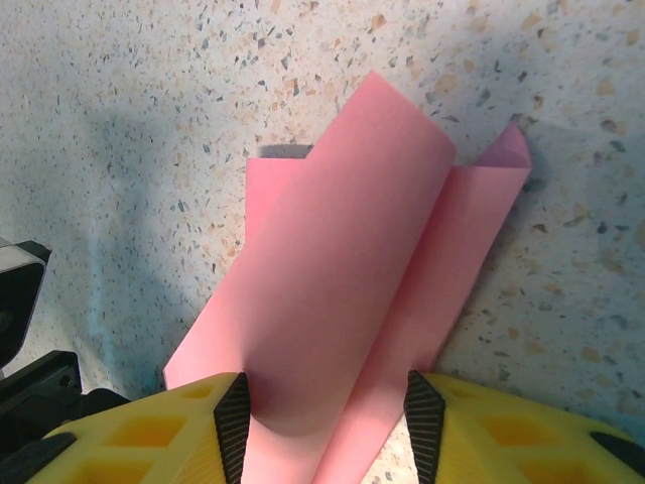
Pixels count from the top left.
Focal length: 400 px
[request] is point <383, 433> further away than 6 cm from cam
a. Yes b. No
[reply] a.
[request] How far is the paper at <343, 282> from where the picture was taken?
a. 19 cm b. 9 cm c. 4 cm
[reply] b.
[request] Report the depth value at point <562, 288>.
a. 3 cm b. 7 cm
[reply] b.
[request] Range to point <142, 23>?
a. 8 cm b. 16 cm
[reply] b.
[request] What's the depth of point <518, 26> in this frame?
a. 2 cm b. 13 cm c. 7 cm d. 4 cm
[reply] c.
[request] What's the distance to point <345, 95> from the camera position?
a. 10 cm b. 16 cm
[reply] a.
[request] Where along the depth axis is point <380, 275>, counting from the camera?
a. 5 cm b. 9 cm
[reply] b.
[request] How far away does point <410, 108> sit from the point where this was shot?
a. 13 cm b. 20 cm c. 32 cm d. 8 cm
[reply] d.
